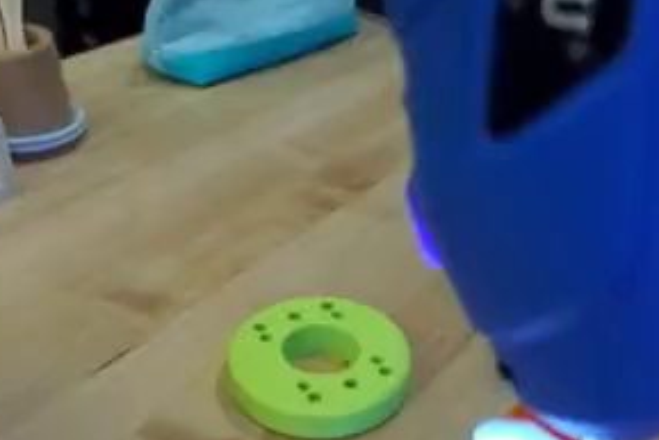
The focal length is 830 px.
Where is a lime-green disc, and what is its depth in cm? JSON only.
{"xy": [320, 349], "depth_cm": 42.5}
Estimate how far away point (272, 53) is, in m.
0.710
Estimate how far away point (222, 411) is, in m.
0.393
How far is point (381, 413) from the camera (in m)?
0.392
